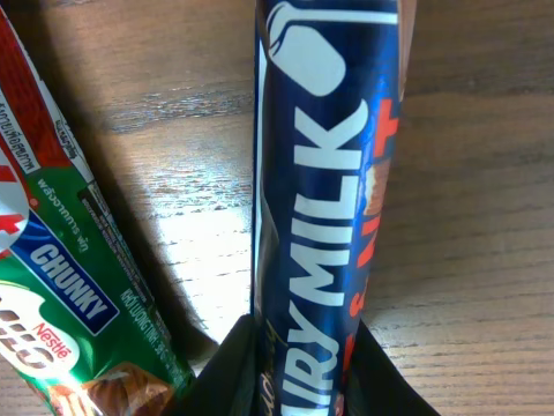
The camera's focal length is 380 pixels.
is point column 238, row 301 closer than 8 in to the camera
yes

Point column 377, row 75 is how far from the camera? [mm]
46 mm

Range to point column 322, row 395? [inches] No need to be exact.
3 in

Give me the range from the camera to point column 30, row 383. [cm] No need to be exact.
8 cm

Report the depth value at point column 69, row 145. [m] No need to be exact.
0.08 m

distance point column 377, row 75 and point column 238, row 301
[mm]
70 mm

